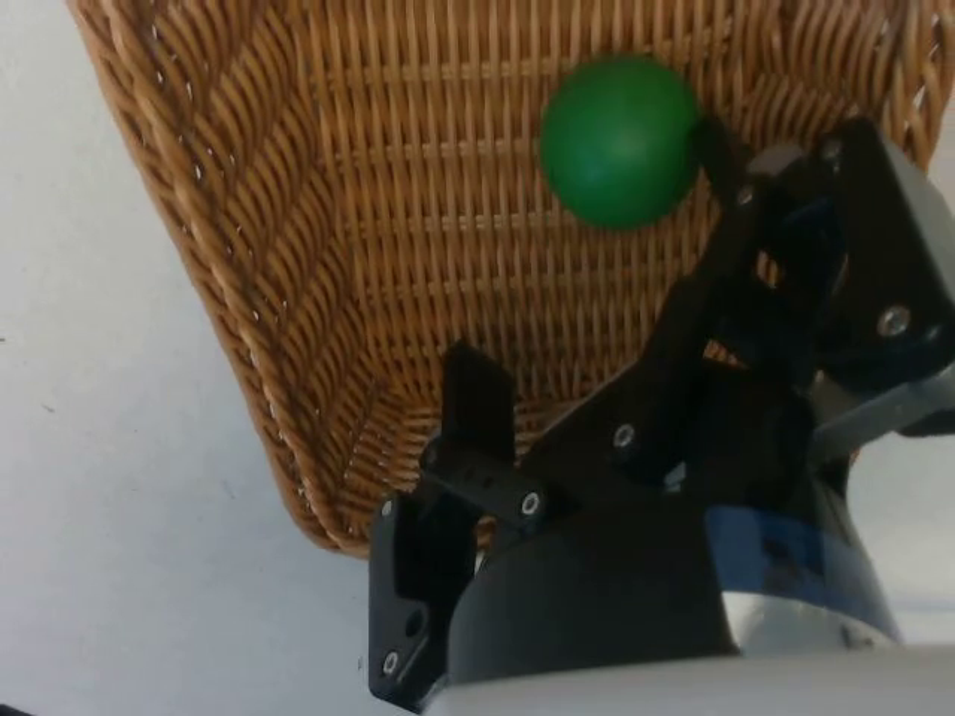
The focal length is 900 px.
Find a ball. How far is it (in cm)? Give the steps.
Pixel: (618, 163)
Endpoints: (616, 229), (622, 56)
Size in pixels = √((622 - 616)² + (229 - 56)²) = 173 px
True size ≈ 4.7 cm
Distance = focal length × true size / size in pixels = 900 × 4.7 / 173 = 24.5 cm
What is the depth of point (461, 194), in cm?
29.5
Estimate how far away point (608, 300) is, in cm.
32.3
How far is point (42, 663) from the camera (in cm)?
55.8
